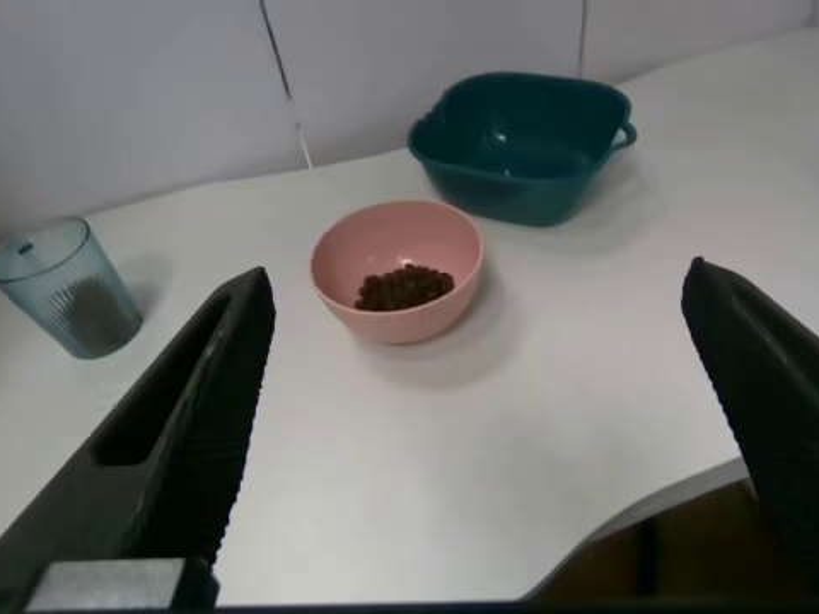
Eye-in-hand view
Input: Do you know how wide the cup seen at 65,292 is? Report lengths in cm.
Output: 7.8 cm.
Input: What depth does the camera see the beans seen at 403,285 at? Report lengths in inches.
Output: 19.2 in.
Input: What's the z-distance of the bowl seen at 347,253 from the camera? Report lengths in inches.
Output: 19.7 in.
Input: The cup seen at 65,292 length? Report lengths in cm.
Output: 13.0 cm.
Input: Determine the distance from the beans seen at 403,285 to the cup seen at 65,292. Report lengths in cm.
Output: 27.8 cm.
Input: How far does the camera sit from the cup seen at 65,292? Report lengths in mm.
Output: 448 mm.
